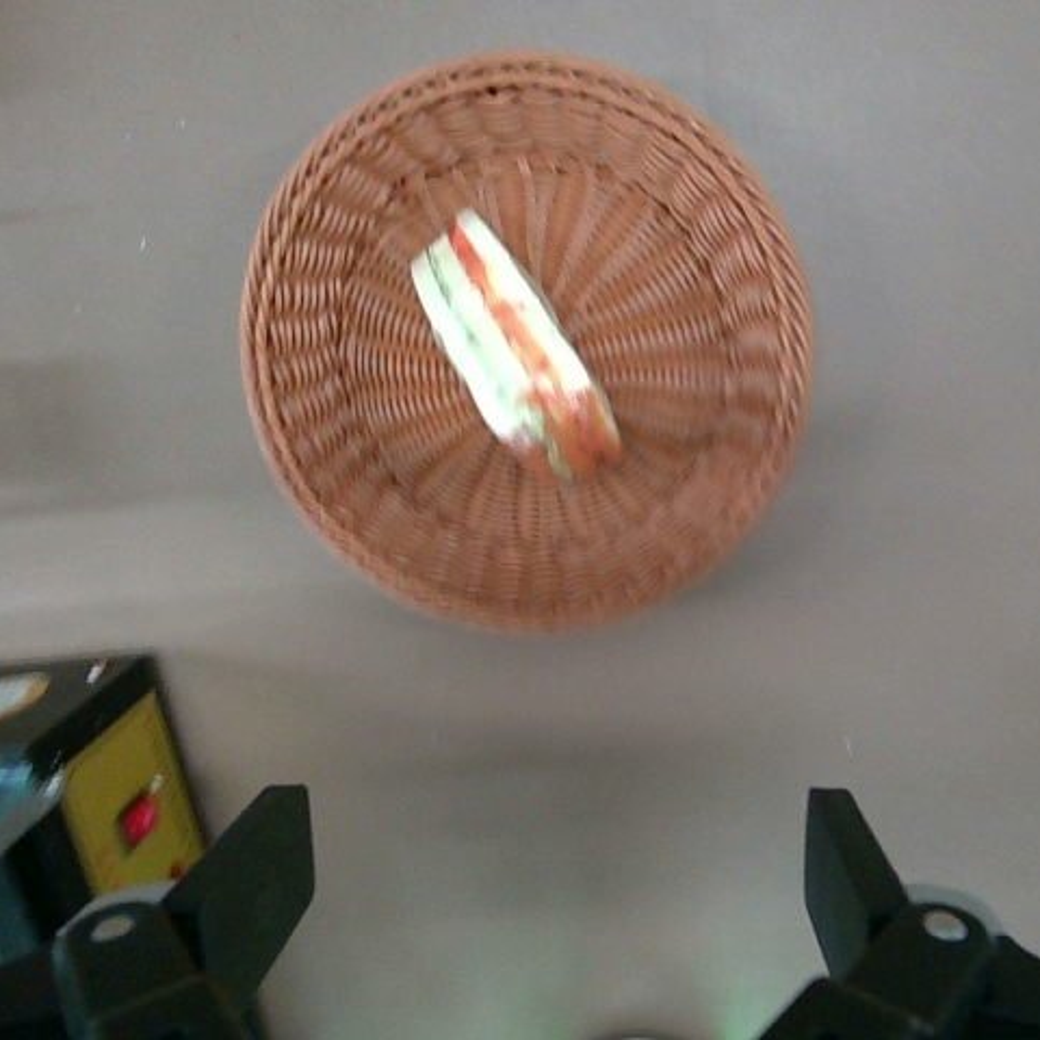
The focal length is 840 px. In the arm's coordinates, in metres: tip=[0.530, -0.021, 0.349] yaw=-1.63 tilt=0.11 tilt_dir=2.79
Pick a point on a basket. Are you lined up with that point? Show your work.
Basket: pixel (343, 521)
Where the gripper would land: (620, 467)
Error right in the picture ≈ -0.152 m
Error up in the picture ≈ -0.021 m
Picture right, in the arm's axes = (cos(yaw), sin(yaw)) = (cos(-1.63), sin(-1.63)) = (-0.059, -0.998)
Picture up, in the arm's axes = (-sin(yaw), cos(yaw)) = (0.998, -0.059)
Move = error right × picture right + error up × picture up = -0.152 × (-0.059, -0.998) + (-0.021) × (0.998, -0.059) = (-0.012, 0.153) m
Goal = tip + move = (0.530, -0.021) + (-0.012, 0.153) = (0.518, 0.132) m
Distance to move = √((-0.012)² + 0.153²) = 0.153 m
Lined up (within 0.02 m)? 0.153 ≥ 0.02, so no
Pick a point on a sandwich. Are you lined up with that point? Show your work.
Sandwich: pixel (514, 349)
Where the gripper would land: (620, 467)
Error right in the picture ≈ -0.044 m
Error up in the picture ≈ 0.074 m
Picture right, in the arm's axes = (cos(yaw), sin(yaw)) = (cos(-1.63), sin(-1.63)) = (-0.059, -0.998)
Picture up, in the arm's axes = (-sin(yaw), cos(yaw)) = (0.998, -0.059)
Move = error right × picture right + error up × picture up = -0.044 × (-0.059, -0.998) + 0.074 × (0.998, -0.059) = (0.076, 0.040) m
Goal = tip + move = (0.530, -0.021) + (0.076, 0.040) = (0.606, 0.019) m
Distance to move = √(0.076² + 0.040²) = 0.086 m
Lined up (within 0.02 m)? 0.086 ≥ 0.02, so no
